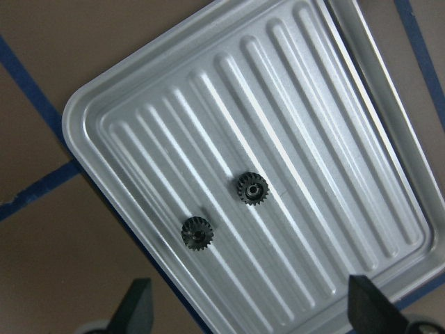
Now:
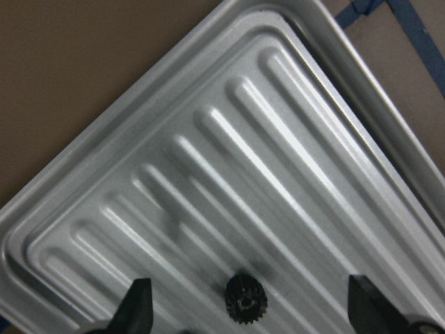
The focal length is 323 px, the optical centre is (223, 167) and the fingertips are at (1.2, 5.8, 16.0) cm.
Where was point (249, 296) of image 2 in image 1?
[256, 184]
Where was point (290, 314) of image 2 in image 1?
[281, 210]
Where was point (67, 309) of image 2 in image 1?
[120, 171]
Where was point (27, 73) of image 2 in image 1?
out of view
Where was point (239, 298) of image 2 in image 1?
[248, 185]
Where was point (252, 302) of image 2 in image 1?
[257, 190]
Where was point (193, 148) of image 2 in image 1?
[236, 65]
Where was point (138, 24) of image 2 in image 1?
out of view
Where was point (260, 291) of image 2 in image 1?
[264, 182]
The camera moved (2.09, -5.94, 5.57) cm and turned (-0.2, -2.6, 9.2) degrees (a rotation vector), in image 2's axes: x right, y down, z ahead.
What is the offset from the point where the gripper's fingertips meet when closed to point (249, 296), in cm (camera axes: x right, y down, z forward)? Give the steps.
Same point in image 1: (256, 184)
Lens distortion: small
Without the rotation = (256, 184) rotated by (0.2, 2.6, -9.2) degrees = (273, 176)
Shift in y = 176 − 296 = -120 px
Pixels from centre = 176 − 167 = 9 px
Depth = (focal length × move down − pixels from centre × move ahead) / shift = (323 × (-5.94) − 9 × 5.57) / (-120) = (-1918.62 − 50.13) / (-120) = -1968.75 / (-120) = 16.4 cm
Right of the camera = (x − centre x) × depth / focal length = (249 − 223) × 16.4 / 323 = 1.3 cm
Down from the camera = (y − centre y) × depth / focal length = (296 − 167) × 16.4 / 323 = 6.5 cm
From the fingertips = (right, down, depth) − fingertips = (1.3, 6.5, 16.4) − (1.2, 5.8, 16.0) = (0.1, 0.7, 0.4) cm
Between the fingers? yes
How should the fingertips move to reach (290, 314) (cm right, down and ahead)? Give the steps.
Same point in image 1: (281, 210)
Lens distortion: small
Without the rotation = (281, 210) rotated by (0.2, 2.6, -9.2) degrees = (302, 198)
Shift in y = 198 − 314 = -116 px
Pixels from centre = 198 − 167 = 31 px
Depth = (focal length × move down − pixels from centre × move ahead) / shift = (323 × (-5.94) − 31 × 5.57) / (-116) = (-1918.62 − 172.67) / (-116) = -2091.29 / (-116) = 18.0 cm
Right of the camera = (x − centre x) × depth / focal length = (290 − 223) × 18.0 / 323 = 3.7 cm
Down from the camera = (y − centre y) × depth / focal length = (314 − 167) × 18.0 / 323 = 8.2 cm
From the fingertips = (right, down, depth) − fingertips = (3.7, 8.2, 18.0) − (1.2, 5.8, 16.0) = (2.5, 2.4, 2.0) cm
Between the fingers? no
